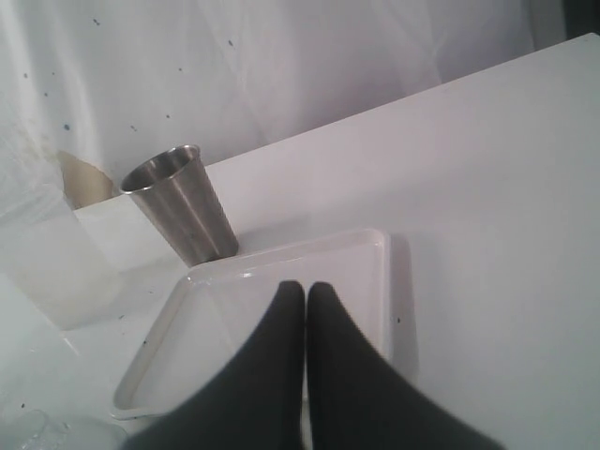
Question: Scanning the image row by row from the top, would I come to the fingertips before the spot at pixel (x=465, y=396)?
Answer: Yes.

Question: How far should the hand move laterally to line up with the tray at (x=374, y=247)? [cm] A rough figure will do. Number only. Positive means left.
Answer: -7

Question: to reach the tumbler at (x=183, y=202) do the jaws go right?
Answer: No.

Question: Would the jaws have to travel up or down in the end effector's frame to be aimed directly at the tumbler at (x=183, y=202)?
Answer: down

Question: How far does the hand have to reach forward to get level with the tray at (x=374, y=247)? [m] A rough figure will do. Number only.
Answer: 0.28

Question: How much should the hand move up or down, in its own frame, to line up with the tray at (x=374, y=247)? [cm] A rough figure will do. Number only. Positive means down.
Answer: 11

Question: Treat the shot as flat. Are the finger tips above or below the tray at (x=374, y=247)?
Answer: Below.

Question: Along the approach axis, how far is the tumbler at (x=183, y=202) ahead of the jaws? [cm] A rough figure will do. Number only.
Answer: 33

